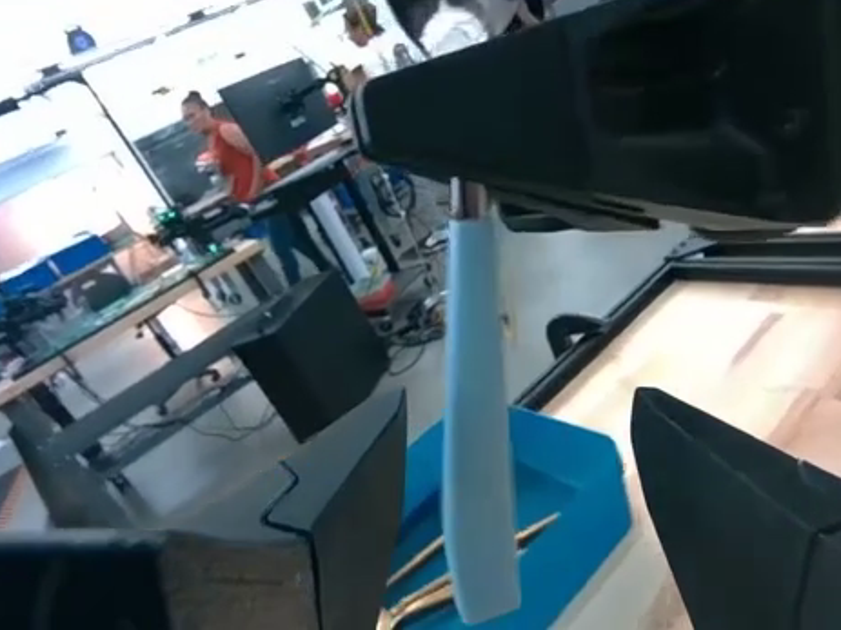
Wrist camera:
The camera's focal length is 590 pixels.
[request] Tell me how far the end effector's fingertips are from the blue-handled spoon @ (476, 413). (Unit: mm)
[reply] 9mm.
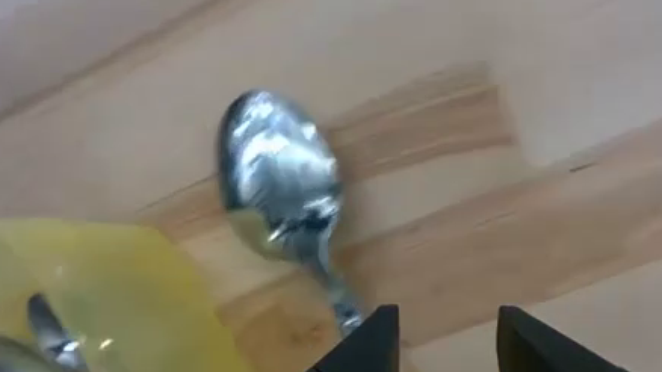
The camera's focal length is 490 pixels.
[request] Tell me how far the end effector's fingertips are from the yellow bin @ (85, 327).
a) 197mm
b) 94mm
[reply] b)
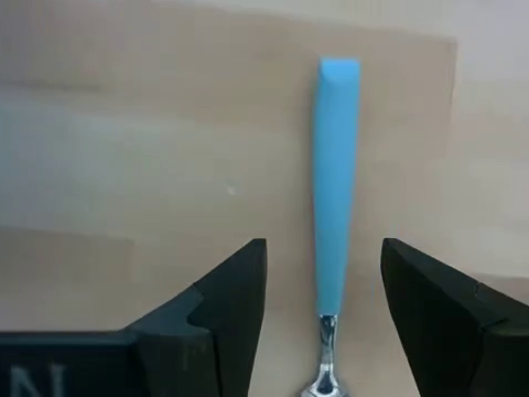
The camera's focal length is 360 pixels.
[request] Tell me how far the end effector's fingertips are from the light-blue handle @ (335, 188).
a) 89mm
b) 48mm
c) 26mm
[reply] c)
